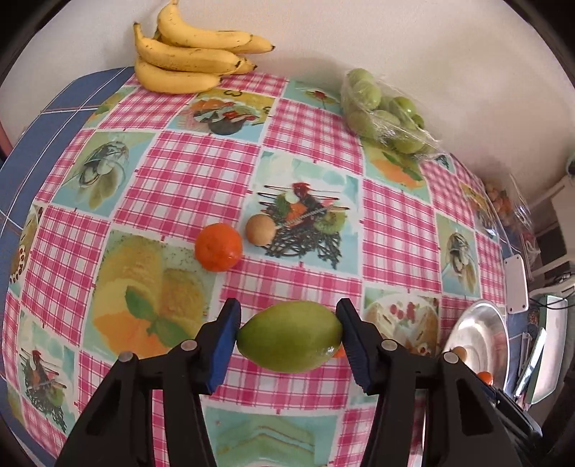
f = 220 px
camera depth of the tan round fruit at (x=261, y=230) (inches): 6.9
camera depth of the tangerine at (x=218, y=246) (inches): 6.0
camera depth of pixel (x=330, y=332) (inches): 3.7
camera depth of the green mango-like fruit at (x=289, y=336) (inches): 3.6
